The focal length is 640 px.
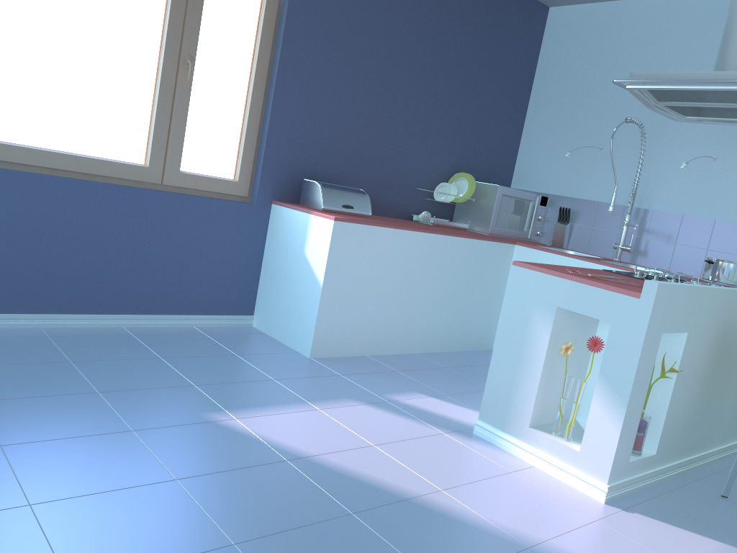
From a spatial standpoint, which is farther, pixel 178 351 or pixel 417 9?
pixel 417 9

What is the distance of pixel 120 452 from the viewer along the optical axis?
6.45ft

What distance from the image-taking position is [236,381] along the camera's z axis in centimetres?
279

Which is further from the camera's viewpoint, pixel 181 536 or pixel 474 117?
pixel 474 117

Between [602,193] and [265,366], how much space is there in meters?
2.73

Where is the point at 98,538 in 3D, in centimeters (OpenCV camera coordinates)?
(-65, 63, 153)

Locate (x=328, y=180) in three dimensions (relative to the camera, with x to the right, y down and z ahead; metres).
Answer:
(-0.24, -0.59, 3.90)

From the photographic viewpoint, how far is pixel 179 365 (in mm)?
2855

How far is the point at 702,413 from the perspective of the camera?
270 centimetres

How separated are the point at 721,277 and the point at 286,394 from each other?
6.84 ft

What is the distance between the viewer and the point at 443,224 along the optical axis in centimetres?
429

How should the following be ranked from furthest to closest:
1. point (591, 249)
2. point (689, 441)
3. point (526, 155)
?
point (526, 155)
point (591, 249)
point (689, 441)

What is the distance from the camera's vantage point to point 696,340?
2.48 meters

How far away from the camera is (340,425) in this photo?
251 cm

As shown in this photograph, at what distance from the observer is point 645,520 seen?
2180mm

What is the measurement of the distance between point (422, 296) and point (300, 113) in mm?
1275

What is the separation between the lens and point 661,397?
2.47m

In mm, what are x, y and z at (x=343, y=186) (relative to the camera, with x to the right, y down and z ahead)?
(-144, -521, 3713)

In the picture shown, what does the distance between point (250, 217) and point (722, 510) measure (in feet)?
8.64

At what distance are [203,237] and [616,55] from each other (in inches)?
121

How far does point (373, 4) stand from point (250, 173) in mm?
1273

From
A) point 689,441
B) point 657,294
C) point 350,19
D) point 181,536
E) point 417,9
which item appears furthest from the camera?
point 417,9

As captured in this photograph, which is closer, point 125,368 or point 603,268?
point 125,368
